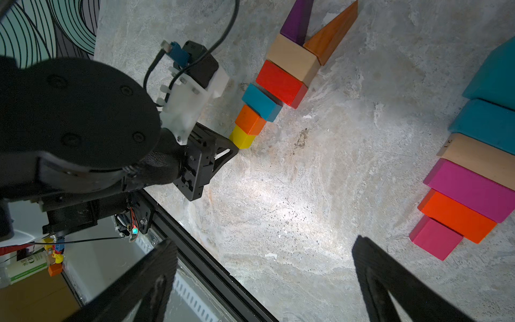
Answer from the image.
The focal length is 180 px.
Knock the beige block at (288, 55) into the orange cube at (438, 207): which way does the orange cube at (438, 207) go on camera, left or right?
right
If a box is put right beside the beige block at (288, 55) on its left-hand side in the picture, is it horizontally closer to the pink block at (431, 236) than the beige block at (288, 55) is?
no
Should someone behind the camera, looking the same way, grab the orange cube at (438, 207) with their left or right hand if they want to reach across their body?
left
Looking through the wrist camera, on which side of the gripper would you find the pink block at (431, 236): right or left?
right
